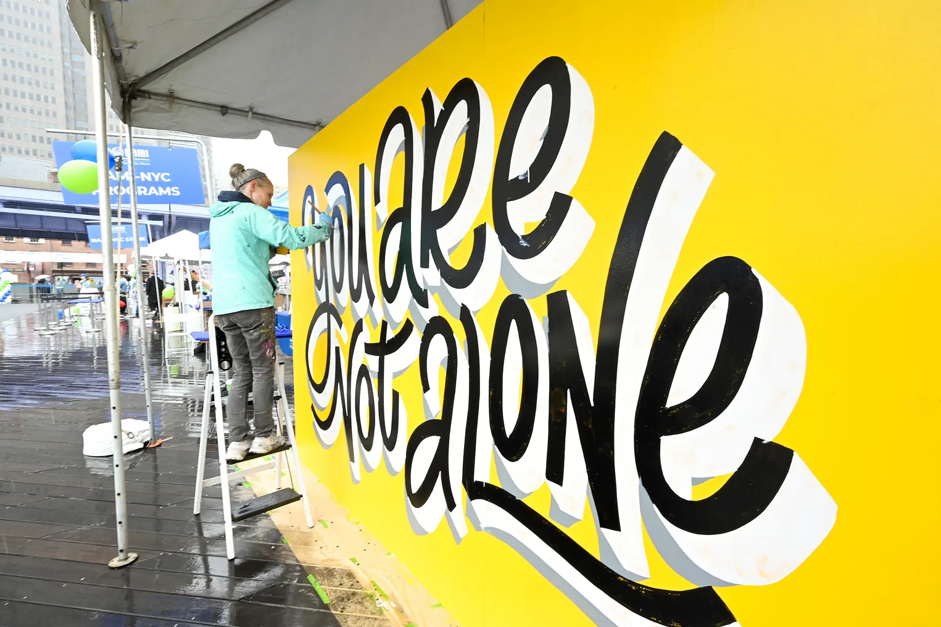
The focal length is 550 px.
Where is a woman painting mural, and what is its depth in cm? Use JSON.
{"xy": [251, 298], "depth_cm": 289.0}
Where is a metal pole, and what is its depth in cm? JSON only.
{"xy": [111, 295], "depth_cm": 259.5}
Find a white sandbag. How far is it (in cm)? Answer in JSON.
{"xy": [105, 438], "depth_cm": 403.2}
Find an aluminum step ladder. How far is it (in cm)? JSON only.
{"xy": [240, 474], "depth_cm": 301.2}
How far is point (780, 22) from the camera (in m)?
1.398
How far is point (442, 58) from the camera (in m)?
2.221
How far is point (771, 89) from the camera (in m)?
1.416
